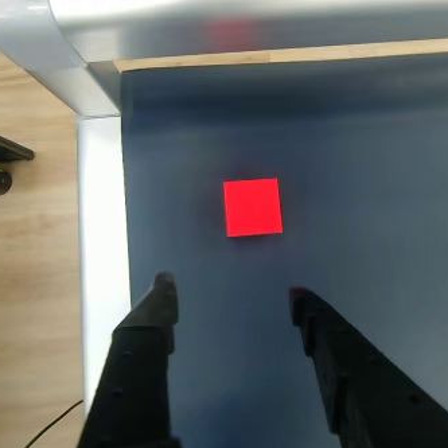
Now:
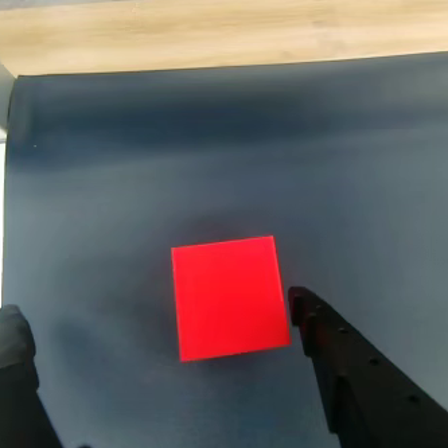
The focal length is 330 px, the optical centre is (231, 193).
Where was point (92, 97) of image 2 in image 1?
[170, 87]
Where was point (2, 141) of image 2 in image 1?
[117, 116]
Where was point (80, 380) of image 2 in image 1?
[171, 254]
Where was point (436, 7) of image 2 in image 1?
out of view
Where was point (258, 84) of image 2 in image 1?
[279, 80]
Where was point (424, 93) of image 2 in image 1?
[391, 90]
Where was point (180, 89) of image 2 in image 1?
[227, 83]
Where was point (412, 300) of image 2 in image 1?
[362, 223]
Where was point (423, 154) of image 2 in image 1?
[383, 133]
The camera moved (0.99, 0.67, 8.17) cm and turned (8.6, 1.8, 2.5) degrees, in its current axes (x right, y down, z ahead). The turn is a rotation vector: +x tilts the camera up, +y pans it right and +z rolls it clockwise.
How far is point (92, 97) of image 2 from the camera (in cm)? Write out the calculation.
Match in image 1: (170, 87)
Lens distortion: small
Corrected for the turn = (170, 87) rotated by (-8.6, -1.8, -2.5) degrees = (158, 142)
Shift in x = 158 - 92 = 66 px
Pixels from centre = 158 - 231 = -73 px
Depth = (focal length · move right - pixels from centre · move ahead) / shift = (330 · 0.99 - (-73) · 8.17) / 66 = (326.7 - (-596.41)) / 66 = 923.11 / 66 = 14.0 cm
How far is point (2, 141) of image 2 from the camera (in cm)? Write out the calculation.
Match in image 1: (117, 116)
Lens distortion: small
Corrected for the turn = (117, 116) rotated by (-8.6, -1.8, -2.5) degrees = (106, 171)
Shift in x = 106 - 2 = 104 px
Pixels from centre = 106 - 231 = -125 px
Depth = (focal length · move right - pixels from centre · move ahead) / shift = (330 · 0.99 - (-125) · 8.17) / 104 = (326.7 - (-1021.25)) / 104 = 1347.95 / 104 = 13.0 cm
